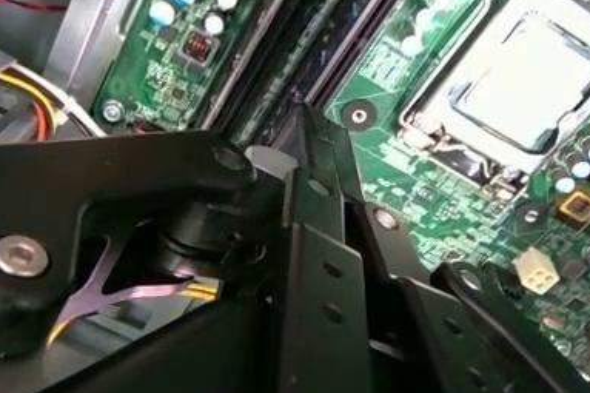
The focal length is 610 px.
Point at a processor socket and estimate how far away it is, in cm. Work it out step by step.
Position in the image: (539, 57)
Endpoints: (461, 173), (582, 0)
Size in pixels = √((582 - 461)² + (173 - 0)²) = 211 px
Physical size ≈ 6.6 cm
Distance = focal length × physical size / size in pixels = 610 × 6.6 / 211 = 19.1 cm
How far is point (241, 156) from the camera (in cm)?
12.2
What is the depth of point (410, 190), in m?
0.222
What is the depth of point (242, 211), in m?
0.114
